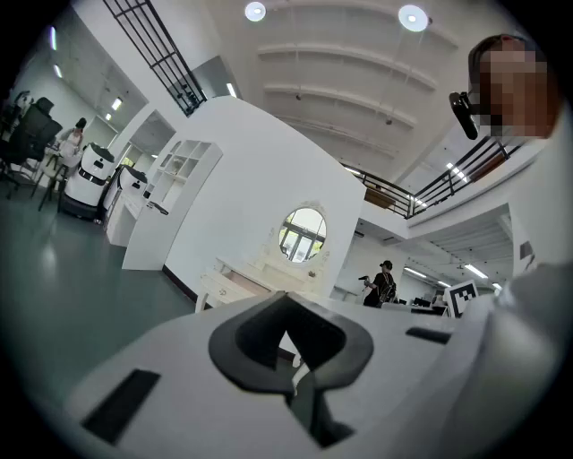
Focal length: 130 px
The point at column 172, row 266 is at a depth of 144 centimeters.
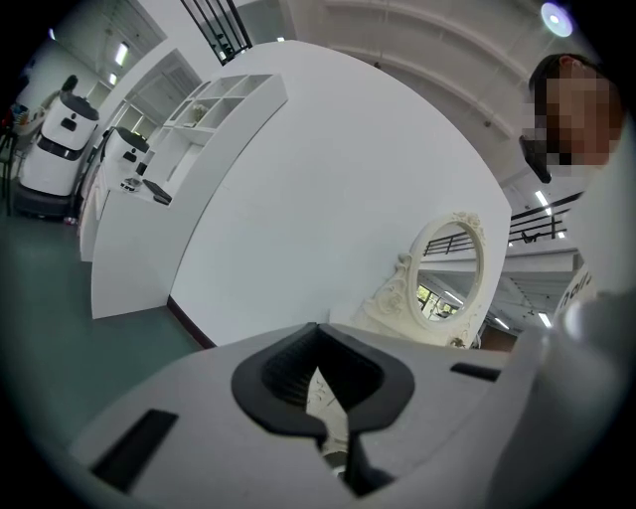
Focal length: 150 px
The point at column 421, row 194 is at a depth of 72 centimeters.
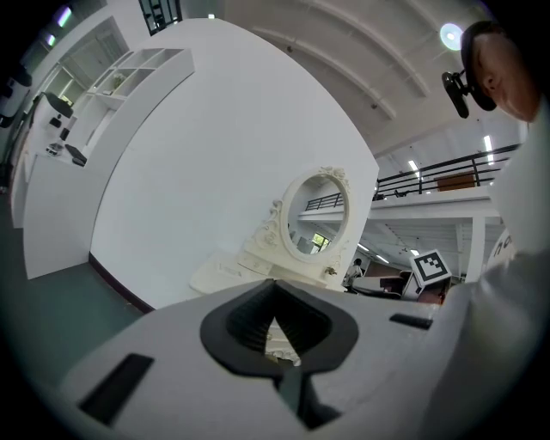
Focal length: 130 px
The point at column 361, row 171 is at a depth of 100 centimeters.
